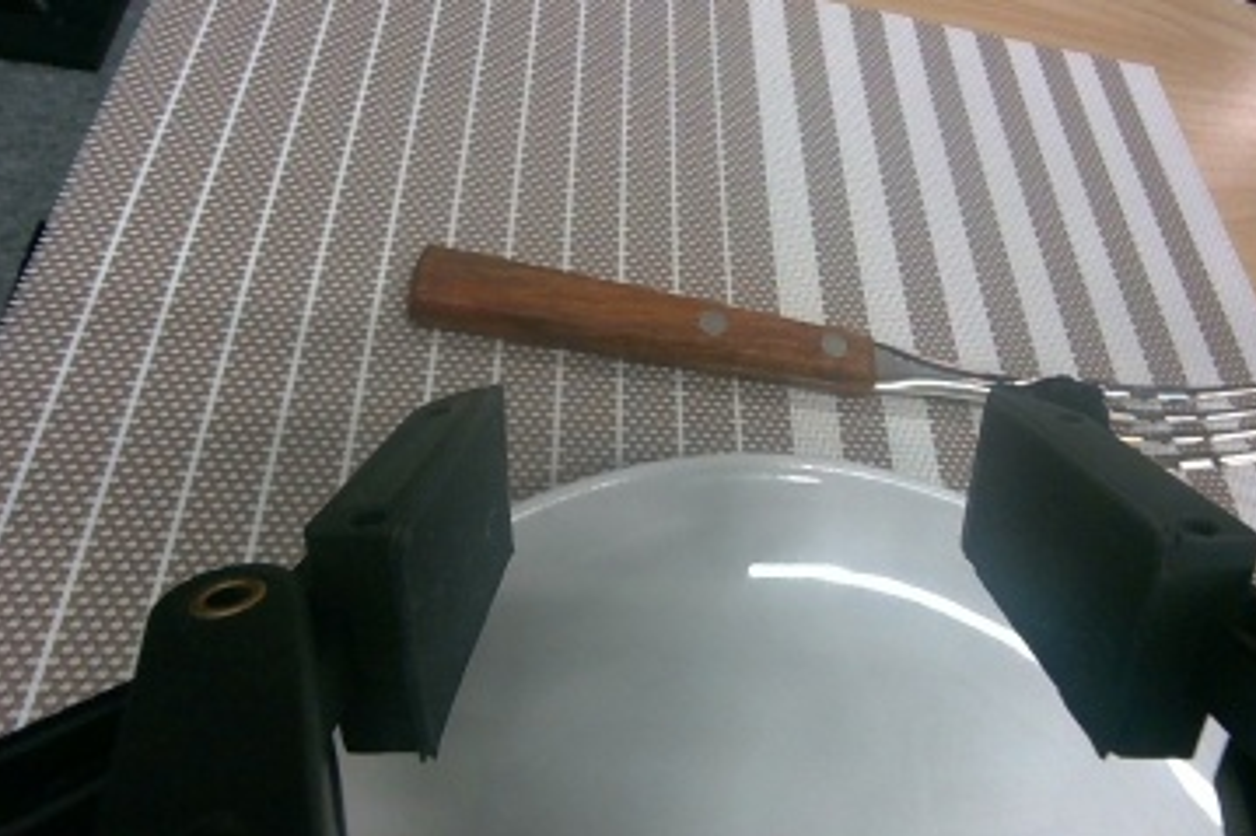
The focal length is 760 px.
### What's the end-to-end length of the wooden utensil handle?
close to 3.9 inches

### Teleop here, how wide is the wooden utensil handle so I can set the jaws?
Somewhere near 0.6 inches.

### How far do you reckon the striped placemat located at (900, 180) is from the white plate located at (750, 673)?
Straight line: 5.6 inches.

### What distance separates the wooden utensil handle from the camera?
The wooden utensil handle sits about 6.0 inches away.

